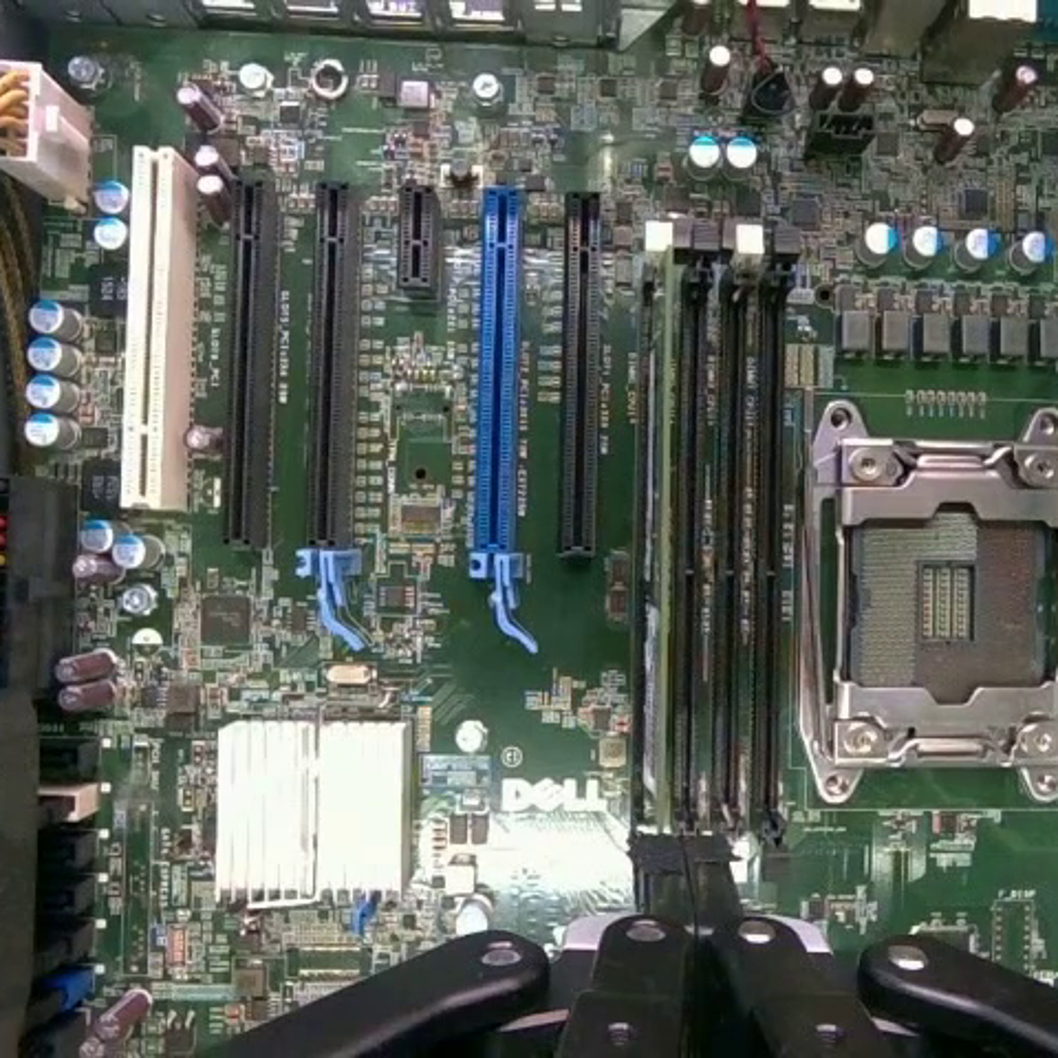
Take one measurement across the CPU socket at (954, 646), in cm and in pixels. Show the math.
True size ≈ 8.3 cm
Endpoints: (954, 444), (954, 765)
Apparent size = 765 - 444 = 321 px
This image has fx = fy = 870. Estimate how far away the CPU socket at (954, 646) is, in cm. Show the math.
Distance = focal length × true size / apparent size = 870 × 8.3 / 321 = 22.5 cm
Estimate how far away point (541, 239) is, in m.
0.223
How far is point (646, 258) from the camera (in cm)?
20.9
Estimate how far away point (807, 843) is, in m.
0.223
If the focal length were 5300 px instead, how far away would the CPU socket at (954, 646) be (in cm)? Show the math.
Distance = focal length × true size / apparent size = 5300 × 8.3 / 321 = 137.0 cm
